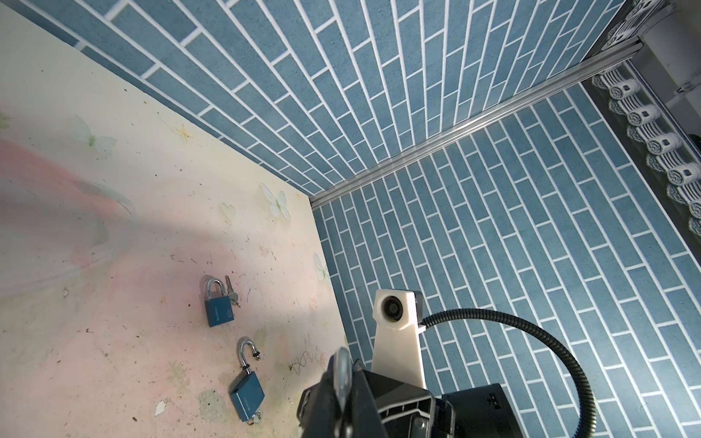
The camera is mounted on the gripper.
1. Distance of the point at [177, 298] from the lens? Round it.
Looks like 31 centimetres.
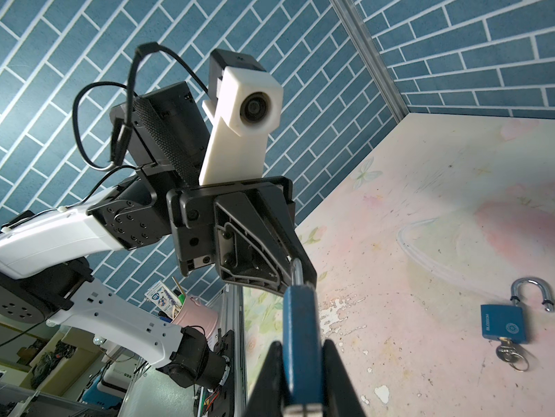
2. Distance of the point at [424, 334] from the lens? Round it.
Looks like 29 centimetres.
